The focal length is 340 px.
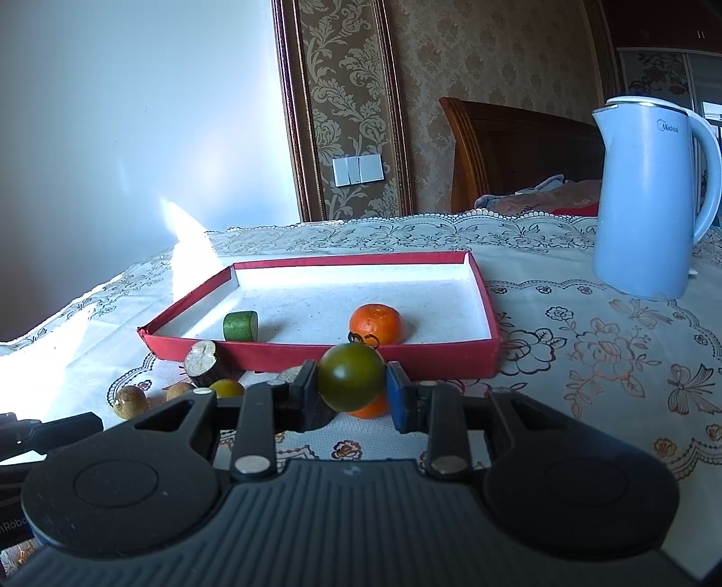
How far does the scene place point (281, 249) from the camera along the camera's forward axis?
603mm

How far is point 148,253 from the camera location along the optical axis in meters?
0.894

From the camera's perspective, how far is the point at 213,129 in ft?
2.828

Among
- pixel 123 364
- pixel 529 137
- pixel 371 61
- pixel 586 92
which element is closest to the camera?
pixel 123 364

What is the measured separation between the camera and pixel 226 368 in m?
0.250

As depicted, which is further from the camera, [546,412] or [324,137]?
[324,137]

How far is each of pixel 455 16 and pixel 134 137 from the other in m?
1.356

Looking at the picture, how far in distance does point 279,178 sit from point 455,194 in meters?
0.690

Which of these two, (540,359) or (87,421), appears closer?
(87,421)

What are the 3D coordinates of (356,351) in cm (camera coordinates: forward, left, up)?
(13.6, -0.2, -2.6)

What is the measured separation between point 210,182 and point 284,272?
2.152ft

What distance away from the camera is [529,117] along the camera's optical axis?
4.420 feet

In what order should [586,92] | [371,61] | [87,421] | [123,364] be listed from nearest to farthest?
[87,421] → [123,364] → [371,61] → [586,92]

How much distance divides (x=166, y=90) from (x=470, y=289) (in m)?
0.986

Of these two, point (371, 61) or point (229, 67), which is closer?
point (229, 67)

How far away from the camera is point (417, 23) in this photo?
1.004 metres

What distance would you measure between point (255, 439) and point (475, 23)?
1.736 meters

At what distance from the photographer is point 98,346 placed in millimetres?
328

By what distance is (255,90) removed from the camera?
86.3cm

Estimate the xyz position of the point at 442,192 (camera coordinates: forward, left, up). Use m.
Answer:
(1.269, -0.364, 0.373)

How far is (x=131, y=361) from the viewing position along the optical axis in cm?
29.4

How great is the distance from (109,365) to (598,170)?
251.2 cm

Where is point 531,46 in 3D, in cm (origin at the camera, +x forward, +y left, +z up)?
(131.0, -100.4, 133.3)
